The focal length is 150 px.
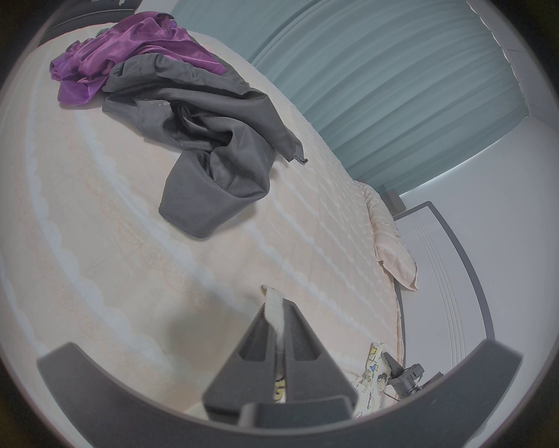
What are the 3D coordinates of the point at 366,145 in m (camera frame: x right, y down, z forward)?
(0.735, -0.658, 1.073)

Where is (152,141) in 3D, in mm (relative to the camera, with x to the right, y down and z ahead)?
(-146, -95, 128)

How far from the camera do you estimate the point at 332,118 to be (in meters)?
1.02

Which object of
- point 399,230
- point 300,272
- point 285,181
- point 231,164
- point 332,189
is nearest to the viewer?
point 231,164

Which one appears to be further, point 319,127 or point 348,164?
point 348,164

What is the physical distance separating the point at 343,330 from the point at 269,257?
7.98 inches

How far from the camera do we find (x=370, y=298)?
14.39 inches

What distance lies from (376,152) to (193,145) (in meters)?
1.41

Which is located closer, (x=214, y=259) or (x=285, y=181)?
(x=214, y=259)

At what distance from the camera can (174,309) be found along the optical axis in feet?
0.31

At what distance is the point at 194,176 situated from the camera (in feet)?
0.39

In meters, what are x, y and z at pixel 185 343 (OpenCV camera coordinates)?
(-0.073, 0.093, 0.086)

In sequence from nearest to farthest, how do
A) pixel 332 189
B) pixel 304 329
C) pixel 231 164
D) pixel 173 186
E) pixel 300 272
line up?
1. pixel 304 329
2. pixel 173 186
3. pixel 231 164
4. pixel 300 272
5. pixel 332 189

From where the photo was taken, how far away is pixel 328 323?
0.21m

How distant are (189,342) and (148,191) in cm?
13.8

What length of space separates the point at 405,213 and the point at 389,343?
1012 mm

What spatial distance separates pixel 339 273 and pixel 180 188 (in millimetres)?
303

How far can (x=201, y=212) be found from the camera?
0.392ft

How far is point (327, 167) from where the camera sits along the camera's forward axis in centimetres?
59.1

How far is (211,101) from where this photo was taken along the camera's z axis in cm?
12.5

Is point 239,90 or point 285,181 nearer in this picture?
point 239,90

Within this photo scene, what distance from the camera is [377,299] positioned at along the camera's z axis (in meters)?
0.41

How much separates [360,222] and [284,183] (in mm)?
440
